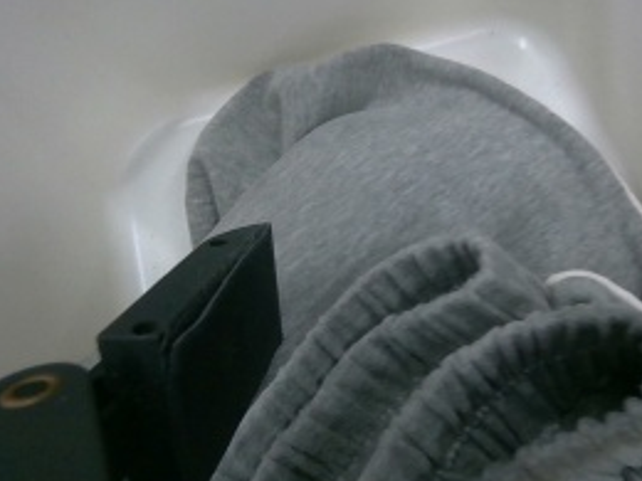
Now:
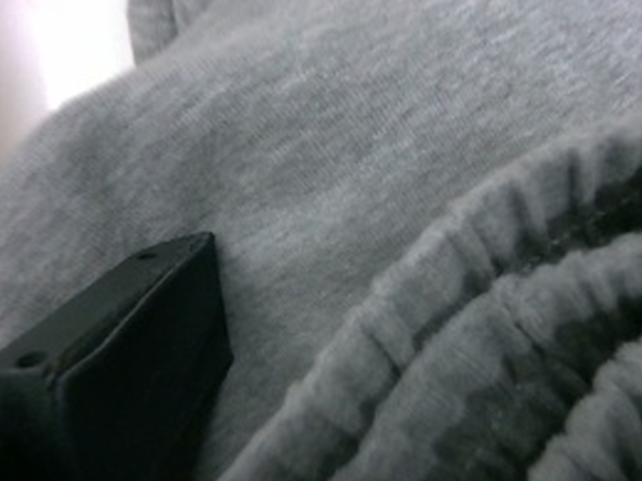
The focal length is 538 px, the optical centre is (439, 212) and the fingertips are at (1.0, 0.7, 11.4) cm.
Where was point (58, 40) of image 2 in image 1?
[139, 226]
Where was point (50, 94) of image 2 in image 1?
[139, 264]
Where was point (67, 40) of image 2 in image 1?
[145, 225]
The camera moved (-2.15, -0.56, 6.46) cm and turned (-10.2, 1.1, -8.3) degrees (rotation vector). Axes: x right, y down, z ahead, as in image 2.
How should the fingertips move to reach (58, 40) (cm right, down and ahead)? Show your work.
Same point in image 1: (139, 226)
Lens distortion: small
Without the rotation = (139, 226) rotated by (10.2, -1.1, 8.3) degrees = (128, 84)
Shift in x = 128 − 58 = 70 px
Pixels from centre = 128 − 439 = -311 px
Depth = (focal length × move right − pixels from centre × move ahead) / shift = (538 × (-2.15) − (-311) × 6.46) / 70 = (-1156.7 − (-2009.06)) / 70 = 852.36 / 70 = 12.2 cm
Right of the camera = (x − centre x) × depth / focal length = (58 − 439) × 12.2 / 538 = -8.6 cm
Down from the camera = (y − centre y) × depth / focal length = (40 − 212) × 12.2 / 538 = -3.9 cm
From the fingertips = (right, down, depth) − fingertips = (-8.6, -3.9, 12.2) − (1.0, 0.7, 11.4) = (-9.6, -4.6, 0.8) cm
Is that point where the fingertips would close? no
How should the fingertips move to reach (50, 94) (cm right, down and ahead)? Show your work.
Same point in image 1: (139, 264)
Lens distortion: small
Without the rotation = (139, 264) rotated by (10.2, -1.1, 8.3) degrees = (126, 123)
Shift in x = 126 − 50 = 76 px
Pixels from centre = 126 − 439 = -313 px
Depth = (focal length × move right − pixels from centre × move ahead) / shift = (538 × (-2.15) − (-313) × 6.46) / 76 = (-1156.7 − (-2021.98)) / 76 = 865.28 / 76 = 11.4 cm
Right of the camera = (x − centre x) × depth / focal length = (50 − 439) × 11.4 / 538 = -8.2 cm
Down from the camera = (y − centre y) × depth / focal length = (94 − 212) × 11.4 / 538 = -2.5 cm
From the fingertips = (right, down, depth) − fingertips = (-8.2, -2.5, 11.4) − (1.0, 0.7, 11.4) = (-9.2, -3.2, 0.0) cm
Is that point where the fingertips would close? no
